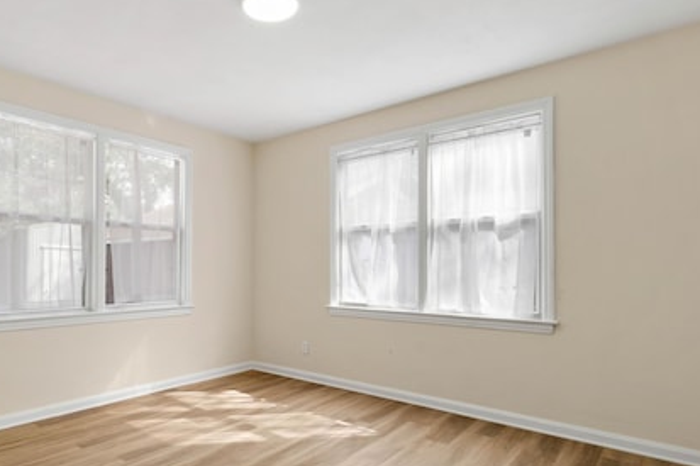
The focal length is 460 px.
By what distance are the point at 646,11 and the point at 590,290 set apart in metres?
1.75

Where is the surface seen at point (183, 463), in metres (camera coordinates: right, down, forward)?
(-1.04, 1.45, 2.65)

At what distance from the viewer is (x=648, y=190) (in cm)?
339

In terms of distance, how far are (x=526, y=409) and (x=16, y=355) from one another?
13.0ft

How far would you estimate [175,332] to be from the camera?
4422mm

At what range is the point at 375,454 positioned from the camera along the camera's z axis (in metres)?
2.99

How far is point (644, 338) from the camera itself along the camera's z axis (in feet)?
10.9

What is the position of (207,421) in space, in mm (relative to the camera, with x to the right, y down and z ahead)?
(-1134, 1497, 3403)

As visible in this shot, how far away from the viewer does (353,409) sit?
155 inches

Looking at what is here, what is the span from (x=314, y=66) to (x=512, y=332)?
101 inches

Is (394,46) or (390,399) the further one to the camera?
(390,399)

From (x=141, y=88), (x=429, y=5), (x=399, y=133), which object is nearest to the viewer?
(x=429, y=5)

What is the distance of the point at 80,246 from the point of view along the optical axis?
371cm

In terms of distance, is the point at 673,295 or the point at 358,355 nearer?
the point at 673,295

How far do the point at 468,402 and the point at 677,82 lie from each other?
2635mm

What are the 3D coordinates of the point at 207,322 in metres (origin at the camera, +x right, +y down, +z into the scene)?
(-1.58, 0.99, 4.80)

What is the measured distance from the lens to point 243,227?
5.32 metres

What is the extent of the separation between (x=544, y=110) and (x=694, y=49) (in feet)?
2.76

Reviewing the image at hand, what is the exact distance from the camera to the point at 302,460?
2.83 meters

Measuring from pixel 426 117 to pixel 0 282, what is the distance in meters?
3.80

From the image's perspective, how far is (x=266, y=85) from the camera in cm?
386

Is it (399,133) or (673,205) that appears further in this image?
(399,133)

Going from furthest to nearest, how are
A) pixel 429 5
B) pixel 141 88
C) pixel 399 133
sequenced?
pixel 399 133, pixel 141 88, pixel 429 5
